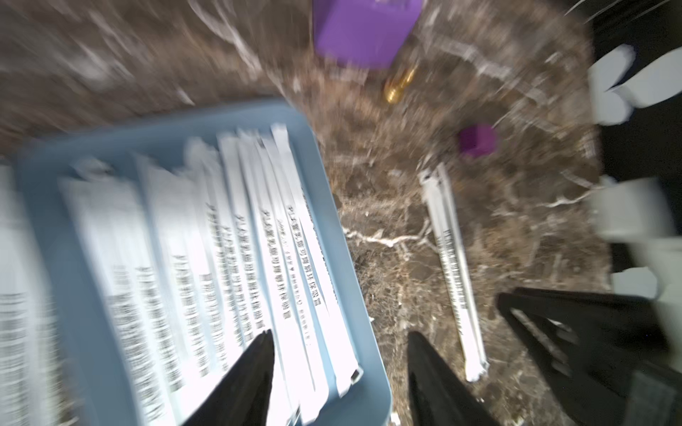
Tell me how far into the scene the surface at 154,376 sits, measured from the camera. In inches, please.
Approximately 6.8 in.

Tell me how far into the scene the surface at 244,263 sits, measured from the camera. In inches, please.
Approximately 8.0 in.

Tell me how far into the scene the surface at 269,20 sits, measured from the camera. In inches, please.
Approximately 9.4 in.

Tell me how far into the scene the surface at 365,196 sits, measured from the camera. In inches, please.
Approximately 10.2 in.

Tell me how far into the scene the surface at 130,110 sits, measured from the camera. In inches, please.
Approximately 7.6 in.

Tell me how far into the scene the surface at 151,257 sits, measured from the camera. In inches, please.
Approximately 7.1 in.

